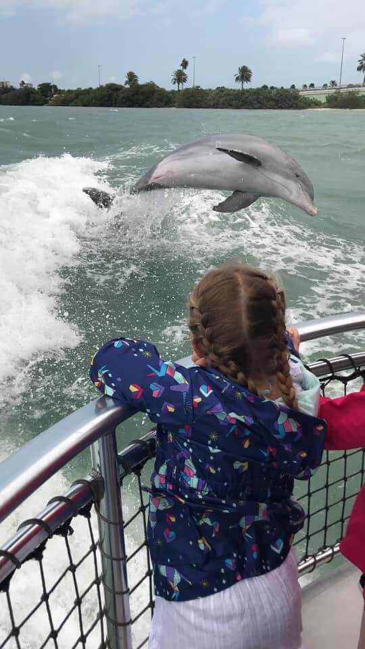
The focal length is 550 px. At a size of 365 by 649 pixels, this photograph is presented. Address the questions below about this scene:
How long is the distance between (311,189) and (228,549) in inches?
228

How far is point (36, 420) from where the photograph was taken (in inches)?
182

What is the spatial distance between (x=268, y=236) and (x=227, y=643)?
9.67 metres

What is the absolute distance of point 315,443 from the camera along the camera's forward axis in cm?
111

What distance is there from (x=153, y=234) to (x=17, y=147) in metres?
12.1

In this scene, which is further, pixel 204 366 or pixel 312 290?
pixel 312 290

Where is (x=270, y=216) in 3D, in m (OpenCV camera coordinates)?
(1.81, -2.23, 11.46)

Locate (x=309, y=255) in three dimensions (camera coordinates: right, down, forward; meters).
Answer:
(2.17, -1.19, 9.48)

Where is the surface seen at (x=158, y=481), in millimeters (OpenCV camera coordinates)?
(-49, 317, 1122)

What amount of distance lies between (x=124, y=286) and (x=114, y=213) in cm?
226

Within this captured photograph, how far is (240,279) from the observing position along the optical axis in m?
1.11

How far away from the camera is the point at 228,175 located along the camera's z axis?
20.5 ft

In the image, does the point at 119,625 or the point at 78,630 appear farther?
the point at 78,630

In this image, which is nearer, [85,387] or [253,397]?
[253,397]

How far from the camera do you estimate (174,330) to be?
640 cm

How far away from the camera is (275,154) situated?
6148 mm

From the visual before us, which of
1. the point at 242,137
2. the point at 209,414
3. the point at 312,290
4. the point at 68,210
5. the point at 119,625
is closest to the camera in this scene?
the point at 209,414

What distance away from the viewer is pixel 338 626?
169 centimetres

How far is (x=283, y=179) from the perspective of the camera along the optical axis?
6.16 meters

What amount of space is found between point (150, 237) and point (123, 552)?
8.62 metres

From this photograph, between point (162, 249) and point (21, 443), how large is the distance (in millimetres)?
5404

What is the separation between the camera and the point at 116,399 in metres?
1.07

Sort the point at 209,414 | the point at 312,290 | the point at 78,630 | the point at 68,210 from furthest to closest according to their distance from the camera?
1. the point at 68,210
2. the point at 312,290
3. the point at 78,630
4. the point at 209,414
